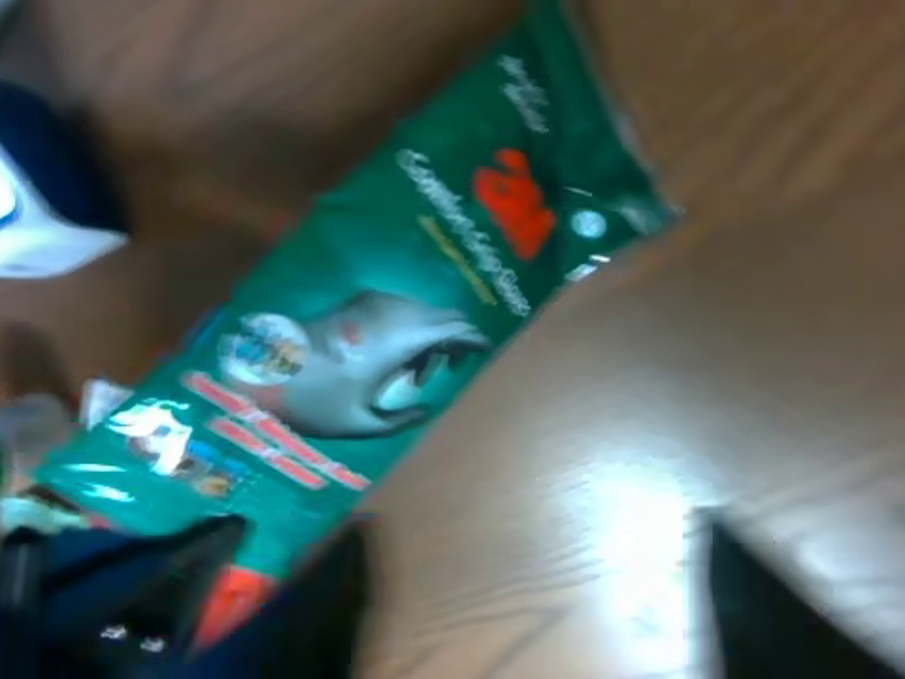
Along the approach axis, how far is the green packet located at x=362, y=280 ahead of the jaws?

approx. 0.169 m

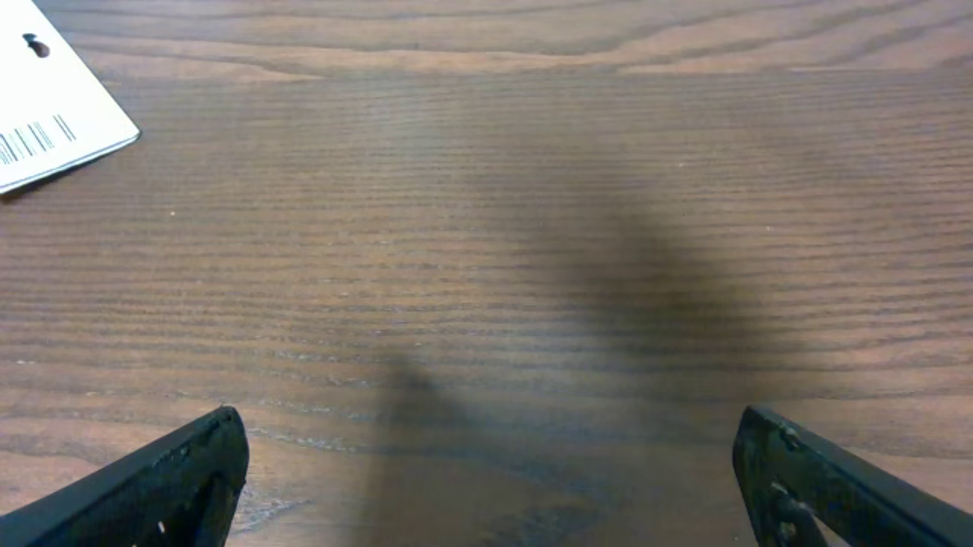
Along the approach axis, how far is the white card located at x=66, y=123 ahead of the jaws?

approx. 0.153 m

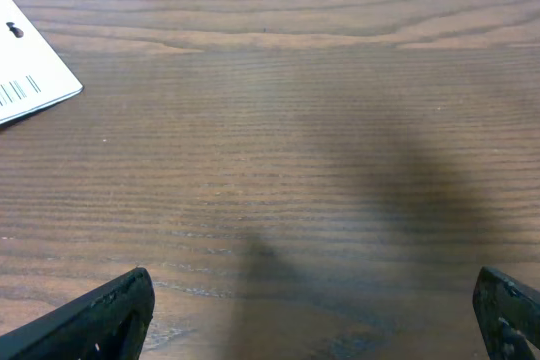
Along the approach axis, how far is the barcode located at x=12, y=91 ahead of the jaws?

approx. 0.144 m

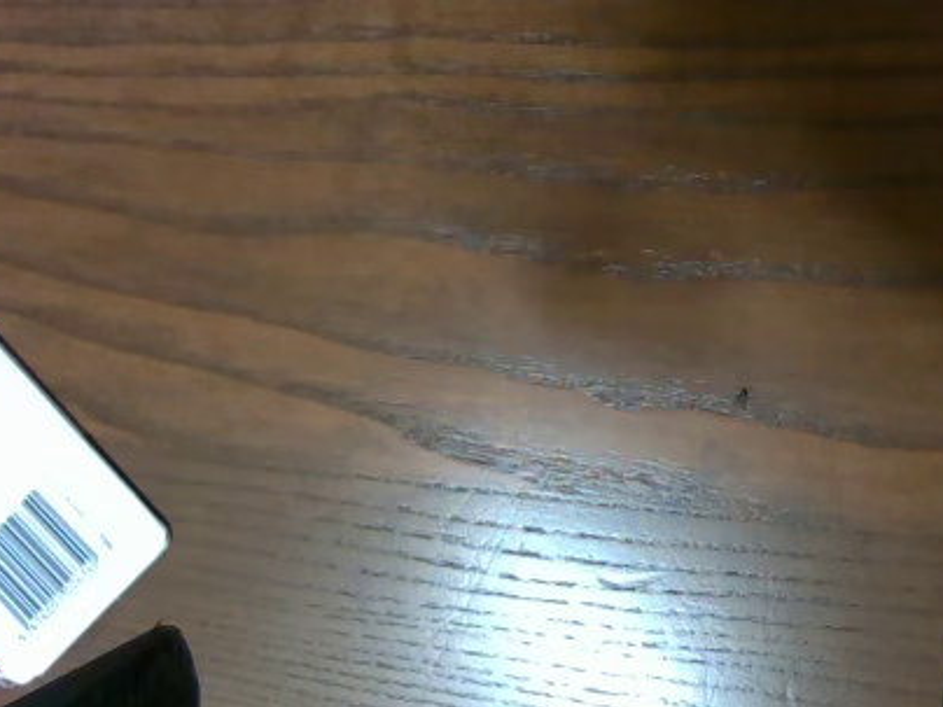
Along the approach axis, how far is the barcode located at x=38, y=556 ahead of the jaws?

approx. 0.089 m

